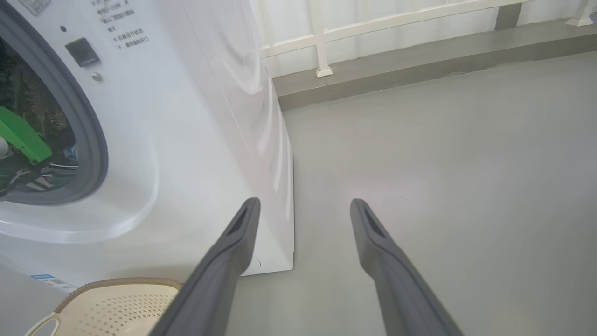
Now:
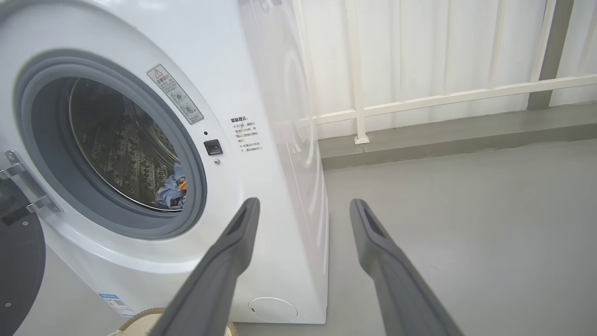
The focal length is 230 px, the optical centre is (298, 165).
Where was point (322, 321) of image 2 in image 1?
[289, 267]
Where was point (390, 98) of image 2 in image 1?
[353, 18]
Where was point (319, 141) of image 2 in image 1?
[276, 77]
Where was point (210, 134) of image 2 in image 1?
[70, 29]
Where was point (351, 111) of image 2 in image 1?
[310, 36]
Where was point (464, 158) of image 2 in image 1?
[431, 84]
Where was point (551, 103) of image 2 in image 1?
[519, 22]
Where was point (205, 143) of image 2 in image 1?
[68, 46]
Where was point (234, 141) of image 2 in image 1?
[103, 32]
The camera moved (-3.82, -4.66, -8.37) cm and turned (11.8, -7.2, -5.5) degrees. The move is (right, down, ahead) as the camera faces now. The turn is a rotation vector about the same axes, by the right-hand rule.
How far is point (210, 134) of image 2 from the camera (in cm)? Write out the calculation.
In image 1: (70, 29)
Lens distortion: too large to triangulate
Estimated depth ≈ 30.7 cm
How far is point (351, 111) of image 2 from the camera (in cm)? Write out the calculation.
In image 1: (310, 36)
Lens distortion: small
Without the rotation = (310, 36) rotated by (-11.8, 7.2, 5.5) degrees = (346, 94)
Shift in y = 94 - 111 = -17 px
Pixels from centre = 94 - 165 = -71 px
Depth = (focal length × move down - pixels from centre × move ahead) / shift = (230 × (-4.66) - (-71) × (-8.37)) / (-17) = (-1071.8 - 594.27) / (-17) = -1666.07 / (-17) = 98.0 cm
